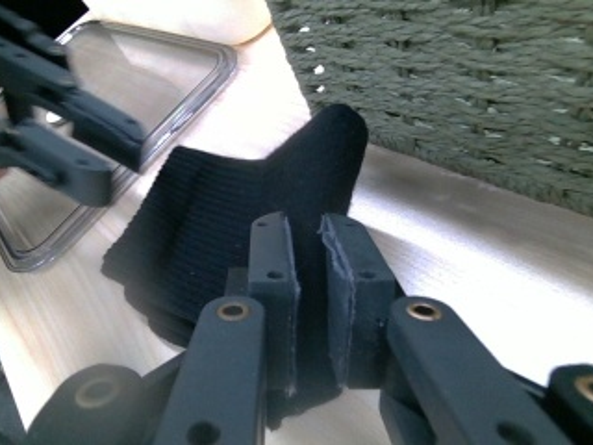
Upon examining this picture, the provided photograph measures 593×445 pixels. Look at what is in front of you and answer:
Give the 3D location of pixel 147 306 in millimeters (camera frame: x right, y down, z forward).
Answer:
(-63, 36, 166)

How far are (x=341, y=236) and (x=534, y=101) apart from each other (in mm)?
76

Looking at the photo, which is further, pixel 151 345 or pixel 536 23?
pixel 151 345

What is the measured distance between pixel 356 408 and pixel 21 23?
0.714 ft

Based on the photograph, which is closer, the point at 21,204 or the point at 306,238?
the point at 306,238

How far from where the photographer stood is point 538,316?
129mm

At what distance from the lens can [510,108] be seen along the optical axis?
5.05 inches

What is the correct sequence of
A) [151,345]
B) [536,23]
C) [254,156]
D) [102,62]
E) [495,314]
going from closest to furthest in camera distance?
[536,23] < [495,314] < [151,345] < [254,156] < [102,62]

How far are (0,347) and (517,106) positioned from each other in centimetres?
26.3

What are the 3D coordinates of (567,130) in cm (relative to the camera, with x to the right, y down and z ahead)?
(7.8, -2.7, 12.2)

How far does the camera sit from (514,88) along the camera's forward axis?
12.2 cm

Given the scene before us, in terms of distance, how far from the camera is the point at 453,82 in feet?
0.442

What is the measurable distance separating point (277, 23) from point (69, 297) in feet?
0.571

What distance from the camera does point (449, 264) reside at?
0.486 feet

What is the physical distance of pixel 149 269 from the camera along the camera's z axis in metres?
0.169

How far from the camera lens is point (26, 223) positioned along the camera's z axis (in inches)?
10.28

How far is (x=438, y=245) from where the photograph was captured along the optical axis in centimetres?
15.3
